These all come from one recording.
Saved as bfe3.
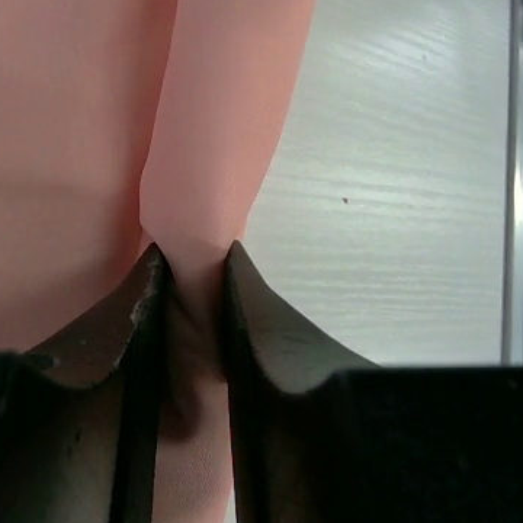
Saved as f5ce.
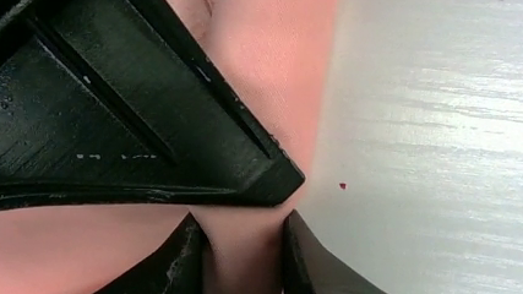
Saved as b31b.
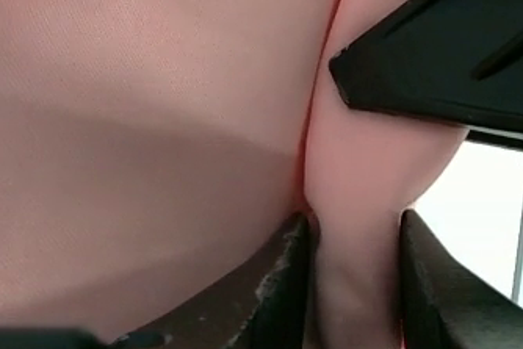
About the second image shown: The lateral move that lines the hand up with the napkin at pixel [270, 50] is 9 millimetres to the right.
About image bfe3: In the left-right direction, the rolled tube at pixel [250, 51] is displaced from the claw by 15 millimetres to the right.
